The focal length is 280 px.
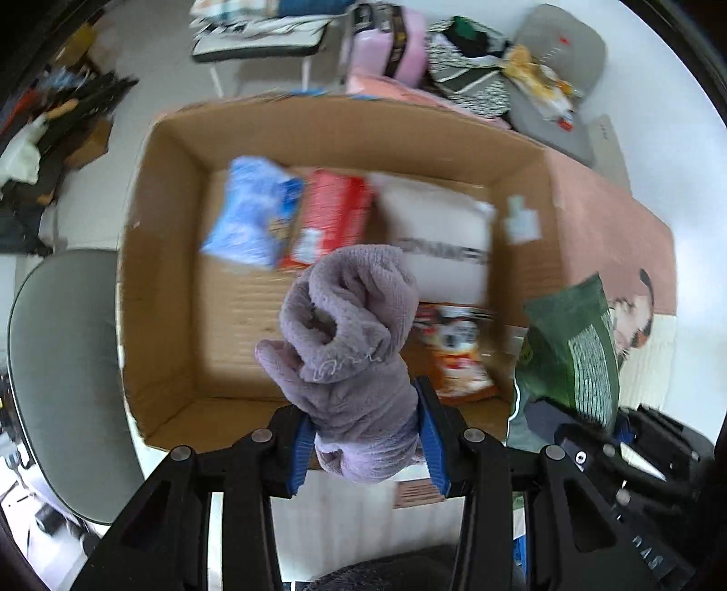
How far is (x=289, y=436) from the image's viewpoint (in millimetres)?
76

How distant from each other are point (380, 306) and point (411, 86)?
0.895 m

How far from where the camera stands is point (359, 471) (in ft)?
0.336

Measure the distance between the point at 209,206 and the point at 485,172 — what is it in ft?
0.904

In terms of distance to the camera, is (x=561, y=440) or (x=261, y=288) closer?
(x=561, y=440)

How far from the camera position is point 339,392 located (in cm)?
8.4

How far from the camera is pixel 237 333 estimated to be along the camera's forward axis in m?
0.237

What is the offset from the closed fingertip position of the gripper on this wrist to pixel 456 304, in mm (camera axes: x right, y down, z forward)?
(79, -38, 102)

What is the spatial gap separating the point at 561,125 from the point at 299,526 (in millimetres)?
1227

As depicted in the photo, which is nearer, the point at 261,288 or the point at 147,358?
the point at 147,358

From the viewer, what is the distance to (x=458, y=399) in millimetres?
233

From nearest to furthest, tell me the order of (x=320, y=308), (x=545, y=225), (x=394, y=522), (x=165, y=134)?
1. (x=320, y=308)
2. (x=165, y=134)
3. (x=545, y=225)
4. (x=394, y=522)

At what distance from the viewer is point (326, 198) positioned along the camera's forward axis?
0.220 meters

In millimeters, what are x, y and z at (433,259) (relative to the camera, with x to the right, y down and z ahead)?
(51, -37, 204)

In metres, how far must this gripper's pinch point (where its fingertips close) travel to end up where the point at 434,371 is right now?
0.128

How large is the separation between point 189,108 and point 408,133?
0.171 m

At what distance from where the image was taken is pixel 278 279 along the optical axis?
0.243m

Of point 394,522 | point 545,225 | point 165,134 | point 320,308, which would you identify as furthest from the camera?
point 394,522

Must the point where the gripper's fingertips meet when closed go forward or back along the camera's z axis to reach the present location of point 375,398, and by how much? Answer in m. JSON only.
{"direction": "back", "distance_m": 0.042}

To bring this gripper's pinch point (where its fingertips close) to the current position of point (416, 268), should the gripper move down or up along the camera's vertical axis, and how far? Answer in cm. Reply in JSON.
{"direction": "up", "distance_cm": 6.4}

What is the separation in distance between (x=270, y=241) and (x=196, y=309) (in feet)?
0.328

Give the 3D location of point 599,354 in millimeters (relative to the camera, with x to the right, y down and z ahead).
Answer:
(98, 19, 85)

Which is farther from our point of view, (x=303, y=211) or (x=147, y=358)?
(x=303, y=211)

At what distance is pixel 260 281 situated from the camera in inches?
9.46

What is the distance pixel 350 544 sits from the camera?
10.67 inches

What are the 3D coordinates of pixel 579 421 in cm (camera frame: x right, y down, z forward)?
(8.7, 4.6, 8.1)
